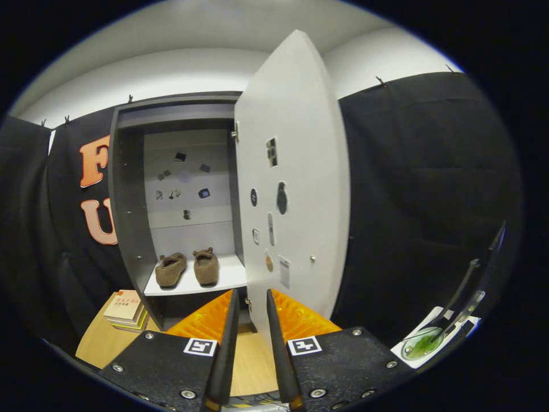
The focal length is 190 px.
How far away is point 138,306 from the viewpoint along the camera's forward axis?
1.671 feet

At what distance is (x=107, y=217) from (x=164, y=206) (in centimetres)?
37.5

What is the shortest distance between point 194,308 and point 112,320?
37.1 centimetres

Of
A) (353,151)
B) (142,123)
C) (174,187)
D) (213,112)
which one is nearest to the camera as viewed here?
(142,123)

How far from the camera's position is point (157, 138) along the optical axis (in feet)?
1.93

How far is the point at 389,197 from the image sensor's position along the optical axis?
841 mm

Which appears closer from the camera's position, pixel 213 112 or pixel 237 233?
pixel 213 112

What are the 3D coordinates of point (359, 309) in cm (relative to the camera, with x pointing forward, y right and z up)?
(92.5, 57.0, -72.8)

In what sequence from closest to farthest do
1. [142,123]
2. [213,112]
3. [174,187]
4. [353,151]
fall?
[142,123]
[213,112]
[174,187]
[353,151]

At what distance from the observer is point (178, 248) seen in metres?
0.66

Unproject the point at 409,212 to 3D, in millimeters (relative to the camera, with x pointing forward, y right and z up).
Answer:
(747, 667, -27)

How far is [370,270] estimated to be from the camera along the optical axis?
0.92 metres

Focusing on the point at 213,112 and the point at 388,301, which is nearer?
the point at 213,112

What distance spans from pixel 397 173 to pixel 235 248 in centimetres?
88.3

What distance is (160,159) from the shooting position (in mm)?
612

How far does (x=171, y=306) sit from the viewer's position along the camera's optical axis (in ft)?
1.78

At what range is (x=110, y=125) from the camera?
0.58 metres

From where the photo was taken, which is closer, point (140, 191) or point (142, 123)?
point (142, 123)

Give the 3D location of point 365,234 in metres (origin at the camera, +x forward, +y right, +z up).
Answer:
(0.976, 0.524, -0.181)

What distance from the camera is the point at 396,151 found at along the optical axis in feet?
2.54

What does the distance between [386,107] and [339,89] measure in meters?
0.45

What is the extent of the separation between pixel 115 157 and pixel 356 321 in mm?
1498

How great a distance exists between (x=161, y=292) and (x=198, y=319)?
0.45 metres
